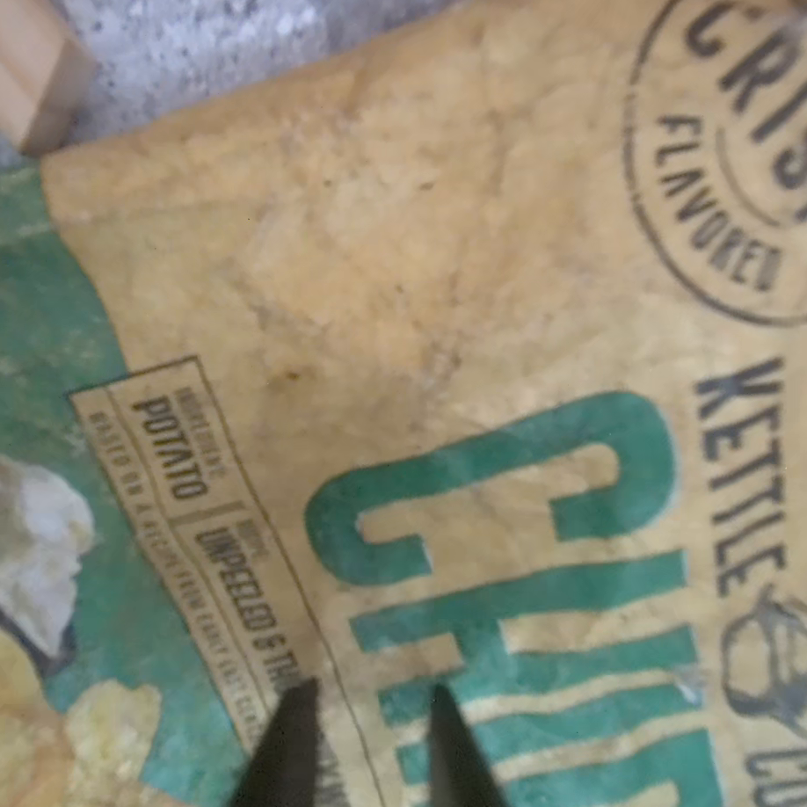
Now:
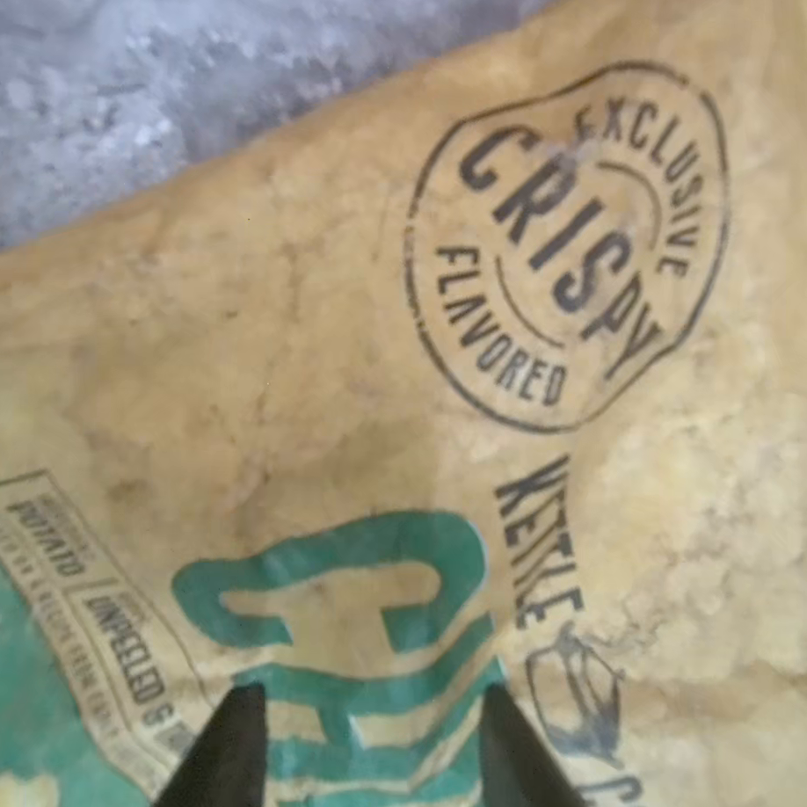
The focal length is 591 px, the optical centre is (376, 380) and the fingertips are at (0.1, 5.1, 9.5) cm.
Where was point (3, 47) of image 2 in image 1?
out of view
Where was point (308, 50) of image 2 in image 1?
out of view
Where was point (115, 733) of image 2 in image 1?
[224, 651]
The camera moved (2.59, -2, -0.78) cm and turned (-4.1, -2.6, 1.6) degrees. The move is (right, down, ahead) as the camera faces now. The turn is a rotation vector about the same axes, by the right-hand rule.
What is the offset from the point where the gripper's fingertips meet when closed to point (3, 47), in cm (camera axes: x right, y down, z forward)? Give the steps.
In image 1: out of view, so can't triangulate
Estimated depth ≈ 9.0 cm
Right of the camera ≈ -5.7 cm
Down from the camera ≈ -4.7 cm
From the fingertips = (right, down, depth) − fingertips = (-5.7, -4.7, 9.0) − (0.1, 5.1, 9.5) = (-5.8, -9.8, -0.5) cm
Between the fingers? no
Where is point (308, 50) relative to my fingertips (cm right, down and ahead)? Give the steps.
In image 1: out of view, so can't triangulate
Estimated depth ≈ 9.2 cm
Right of the camera ≈ -1.0 cm
Down from the camera ≈ -4.8 cm
From the fingertips = (right, down, depth) − fingertips = (-1.0, -4.8, 9.2) − (0.1, 5.1, 9.5) = (-1.1, -9.9, -0.3) cm
Between the fingers? no
